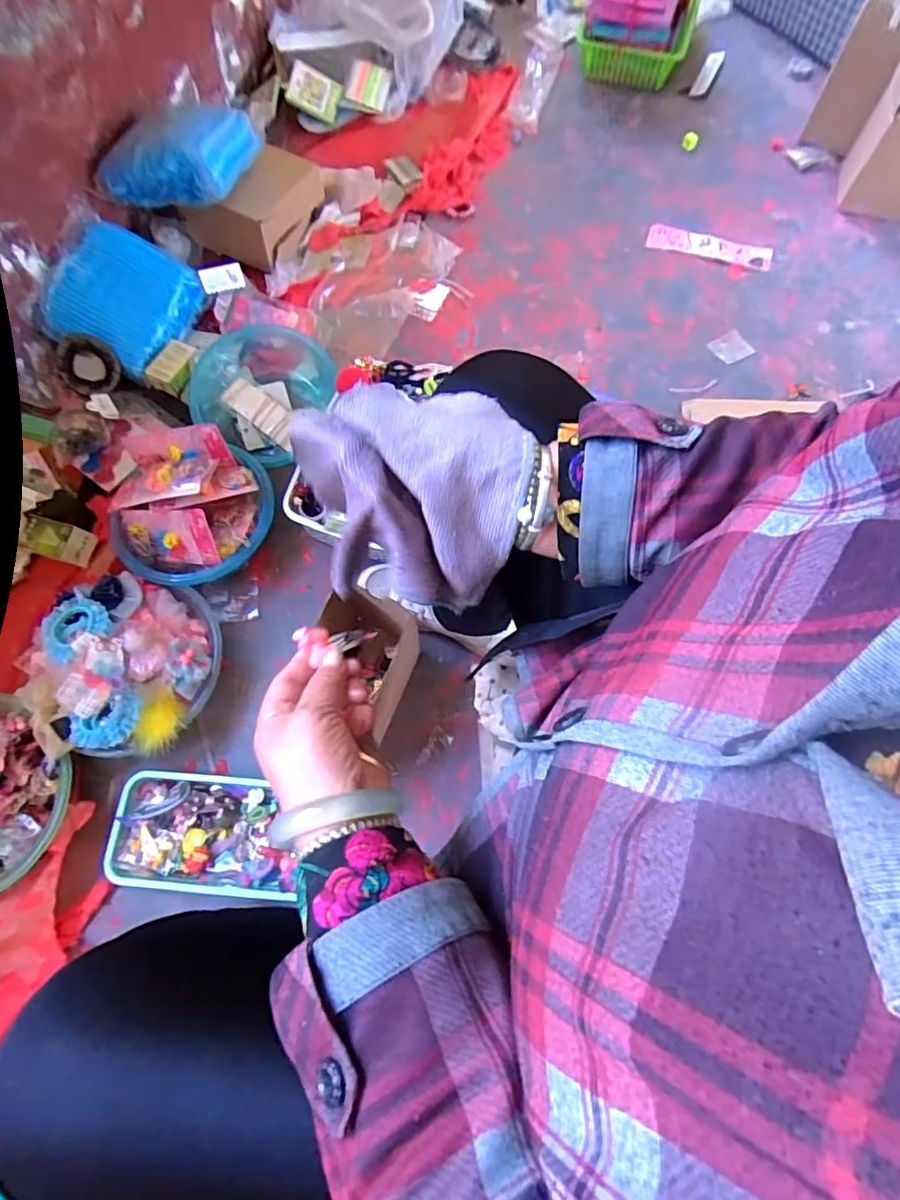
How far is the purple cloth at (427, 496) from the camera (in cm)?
34.7
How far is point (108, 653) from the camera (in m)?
0.660
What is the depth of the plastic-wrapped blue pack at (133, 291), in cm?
94.9
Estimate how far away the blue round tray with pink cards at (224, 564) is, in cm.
79.3
